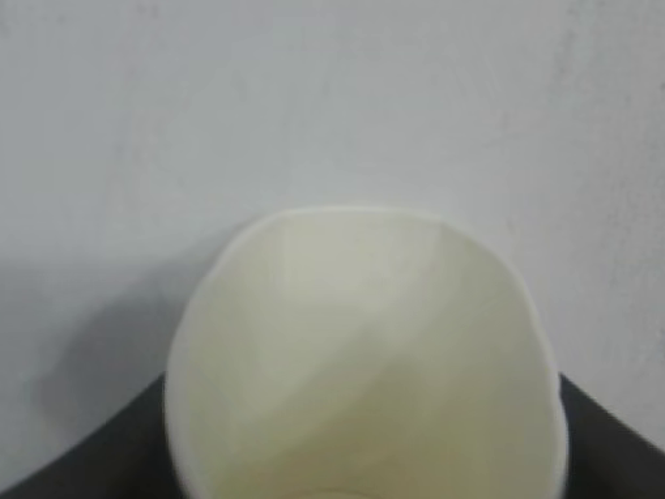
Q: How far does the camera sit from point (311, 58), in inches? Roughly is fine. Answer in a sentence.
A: The camera is separated from point (311, 58) by 6in.
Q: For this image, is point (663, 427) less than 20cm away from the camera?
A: yep
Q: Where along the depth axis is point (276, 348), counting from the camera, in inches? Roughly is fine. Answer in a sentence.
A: In camera coordinates, point (276, 348) has a depth of 6in.
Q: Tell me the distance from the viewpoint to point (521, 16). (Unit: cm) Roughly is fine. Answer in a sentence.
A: Measured from the camera, point (521, 16) is 13cm away.
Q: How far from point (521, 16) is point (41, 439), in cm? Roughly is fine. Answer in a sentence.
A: The 3D distance between point (41, 439) and point (521, 16) comes to 17cm.
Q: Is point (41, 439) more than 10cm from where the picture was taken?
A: yep
